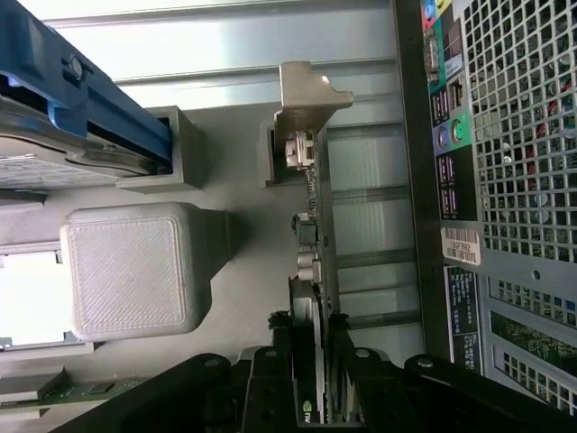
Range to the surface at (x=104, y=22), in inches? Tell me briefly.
The camera sees the surface at (x=104, y=22) at a depth of 8.3 in.
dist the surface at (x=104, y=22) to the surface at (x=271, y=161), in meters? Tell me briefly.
The distance from the surface at (x=104, y=22) to the surface at (x=271, y=161) is 0.143 m.
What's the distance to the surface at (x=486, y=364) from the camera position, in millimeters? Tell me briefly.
Along the camera's viewing axis, the surface at (x=486, y=364) is 204 mm out.
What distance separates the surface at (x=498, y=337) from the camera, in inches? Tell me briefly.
Along the camera's viewing axis, the surface at (x=498, y=337) is 7.5 in out.
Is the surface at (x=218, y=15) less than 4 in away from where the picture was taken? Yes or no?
No
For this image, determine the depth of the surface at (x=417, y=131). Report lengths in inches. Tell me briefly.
The range from the camera to the surface at (x=417, y=131) is 8.0 in.
